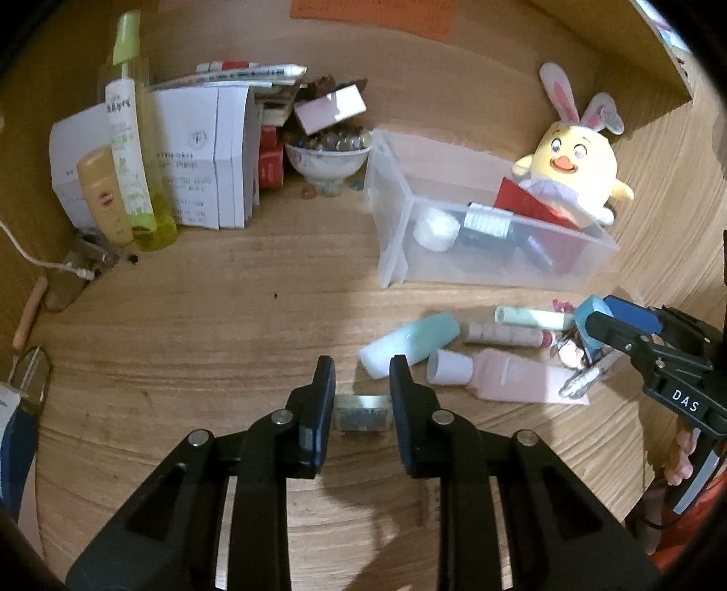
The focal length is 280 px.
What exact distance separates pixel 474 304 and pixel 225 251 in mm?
214

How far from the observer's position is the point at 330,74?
27.2cm

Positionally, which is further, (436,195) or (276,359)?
(436,195)

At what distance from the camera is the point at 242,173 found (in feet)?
0.66

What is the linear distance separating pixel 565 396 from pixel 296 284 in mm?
218

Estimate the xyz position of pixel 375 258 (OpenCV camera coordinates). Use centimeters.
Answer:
(1.1, -3.0, 23.6)

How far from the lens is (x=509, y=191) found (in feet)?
1.01

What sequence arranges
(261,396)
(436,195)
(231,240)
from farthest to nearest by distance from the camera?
(436,195)
(231,240)
(261,396)

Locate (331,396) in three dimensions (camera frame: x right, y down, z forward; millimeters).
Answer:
(-12, 37, 95)

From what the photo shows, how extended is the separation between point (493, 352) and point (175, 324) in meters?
0.21

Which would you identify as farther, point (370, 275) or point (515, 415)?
point (370, 275)

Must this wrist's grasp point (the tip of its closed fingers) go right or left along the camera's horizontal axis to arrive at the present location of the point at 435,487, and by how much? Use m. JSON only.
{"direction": "right", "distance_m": 0.039}

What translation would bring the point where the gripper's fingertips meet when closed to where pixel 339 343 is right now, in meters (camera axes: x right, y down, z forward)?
(-0.015, -0.004, 0.044)

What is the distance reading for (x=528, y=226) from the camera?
0.586ft

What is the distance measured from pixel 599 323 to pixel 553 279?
10.1 cm

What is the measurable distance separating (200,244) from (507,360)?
262 millimetres

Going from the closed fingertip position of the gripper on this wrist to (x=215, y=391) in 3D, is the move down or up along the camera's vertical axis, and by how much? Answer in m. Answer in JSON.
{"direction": "down", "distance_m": 0.021}

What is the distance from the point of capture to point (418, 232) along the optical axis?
17.7cm

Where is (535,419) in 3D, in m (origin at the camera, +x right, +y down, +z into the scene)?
(0.117, 0.086, 0.149)

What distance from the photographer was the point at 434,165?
0.967 feet

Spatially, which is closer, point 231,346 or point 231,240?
point 231,346

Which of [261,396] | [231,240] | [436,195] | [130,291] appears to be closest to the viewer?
[261,396]

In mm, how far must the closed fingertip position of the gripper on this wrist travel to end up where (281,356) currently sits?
58

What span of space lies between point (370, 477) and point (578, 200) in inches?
15.87

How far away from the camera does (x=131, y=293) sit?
16.9 centimetres

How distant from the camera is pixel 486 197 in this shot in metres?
0.33

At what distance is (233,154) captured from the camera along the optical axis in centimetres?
18.4
